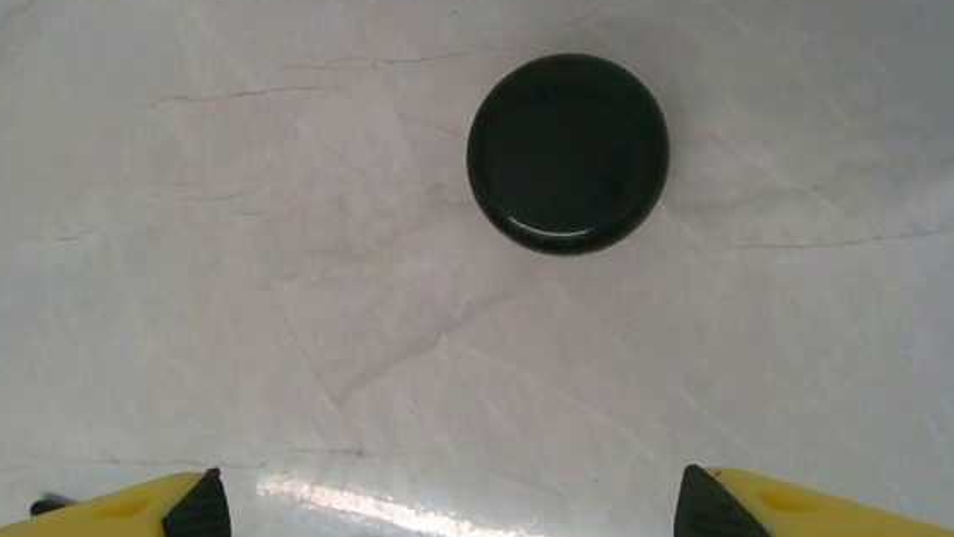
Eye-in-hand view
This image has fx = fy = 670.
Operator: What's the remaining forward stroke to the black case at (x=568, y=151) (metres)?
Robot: 0.085
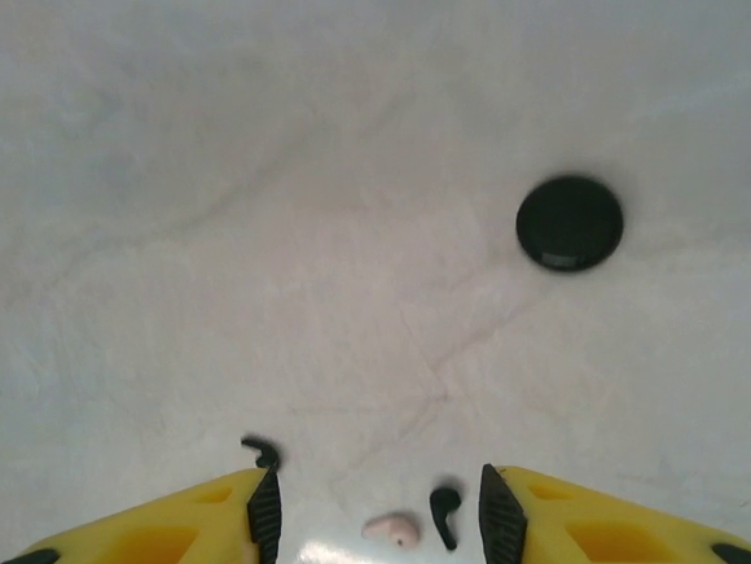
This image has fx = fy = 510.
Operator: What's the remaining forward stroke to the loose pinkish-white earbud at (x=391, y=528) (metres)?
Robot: 0.128
